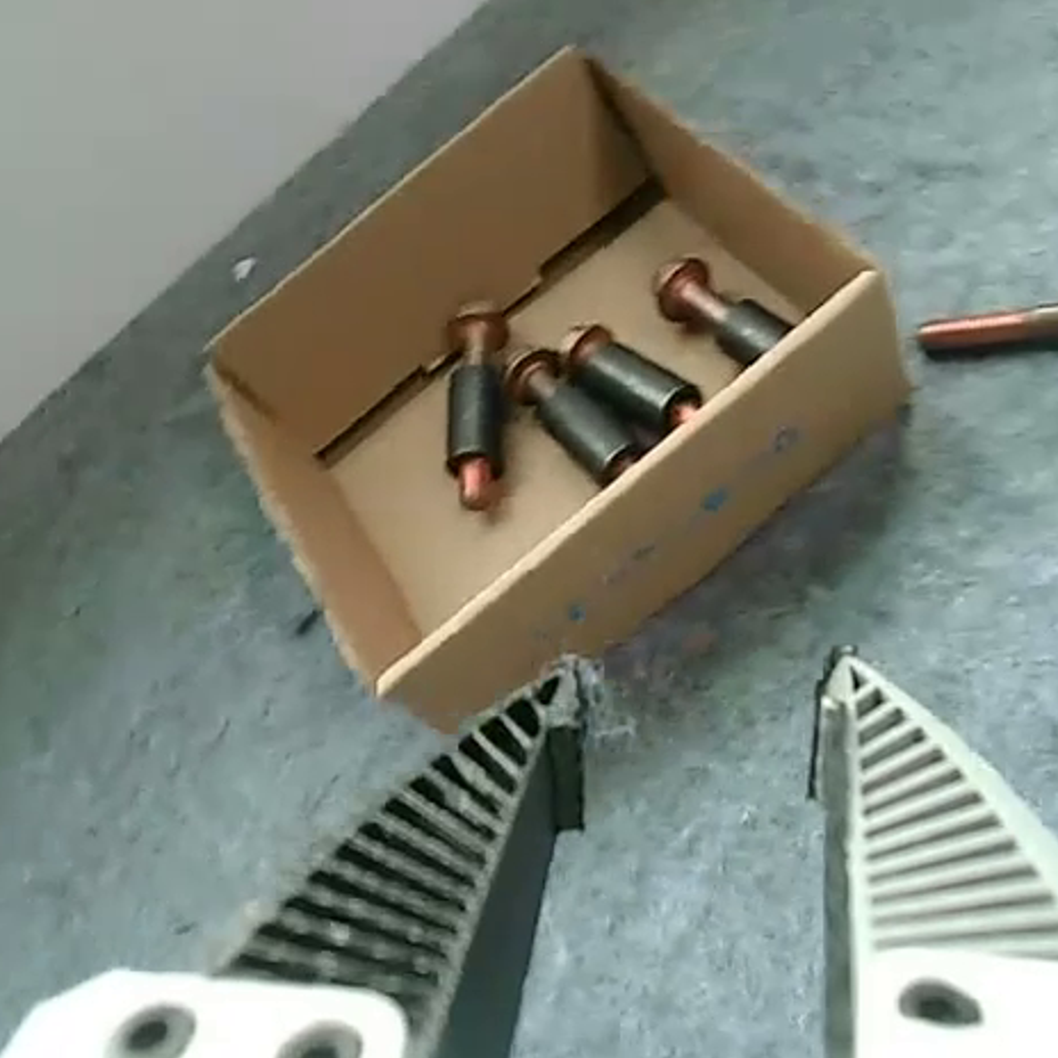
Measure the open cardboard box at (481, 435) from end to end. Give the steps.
True span ~ 15.8 cm
Edge pixels: (307, 582), (776, 190)
Span in pixels = sqrt((776 - 307)**2 + (582 - 190)**2) = 611 px
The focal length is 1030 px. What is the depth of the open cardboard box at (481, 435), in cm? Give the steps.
Depth = focal length * true span / span in pixels = 1030 * 15.8 / 611 = 26.6 cm
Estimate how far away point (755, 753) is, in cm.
25.2
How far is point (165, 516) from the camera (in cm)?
38.0
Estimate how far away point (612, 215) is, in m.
0.355
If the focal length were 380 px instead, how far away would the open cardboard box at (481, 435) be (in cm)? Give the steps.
Depth = focal length * true span / span in pixels = 380 * 15.8 / 611 = 9.8 cm
